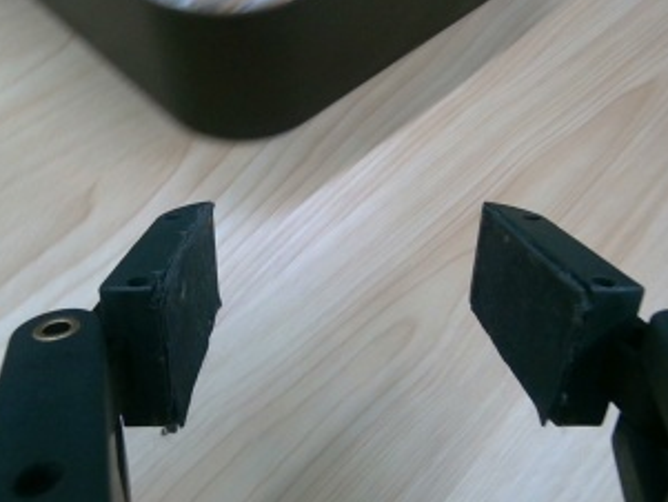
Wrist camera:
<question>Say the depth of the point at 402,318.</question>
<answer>173 mm</answer>
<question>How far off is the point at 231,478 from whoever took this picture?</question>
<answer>141 mm</answer>
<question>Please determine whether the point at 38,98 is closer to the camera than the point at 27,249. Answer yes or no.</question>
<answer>no</answer>
